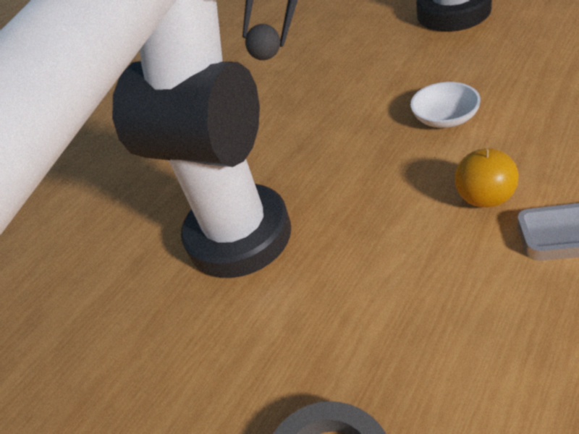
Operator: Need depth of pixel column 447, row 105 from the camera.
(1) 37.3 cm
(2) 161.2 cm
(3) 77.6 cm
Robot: 3
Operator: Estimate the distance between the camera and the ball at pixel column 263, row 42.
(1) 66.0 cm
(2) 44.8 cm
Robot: 1
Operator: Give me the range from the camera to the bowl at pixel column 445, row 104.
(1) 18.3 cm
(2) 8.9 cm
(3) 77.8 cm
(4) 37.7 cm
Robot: 3
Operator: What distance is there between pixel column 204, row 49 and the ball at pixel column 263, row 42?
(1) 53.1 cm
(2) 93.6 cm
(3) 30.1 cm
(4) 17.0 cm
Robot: 4
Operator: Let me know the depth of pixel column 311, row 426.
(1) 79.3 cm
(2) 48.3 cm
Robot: 2
